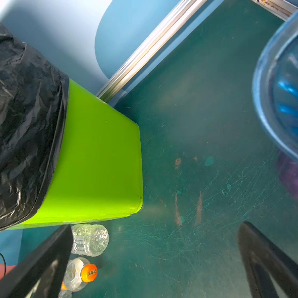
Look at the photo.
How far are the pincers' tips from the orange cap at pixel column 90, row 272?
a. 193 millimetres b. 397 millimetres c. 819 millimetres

b. 397 millimetres

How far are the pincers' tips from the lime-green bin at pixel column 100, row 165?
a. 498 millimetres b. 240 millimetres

b. 240 millimetres

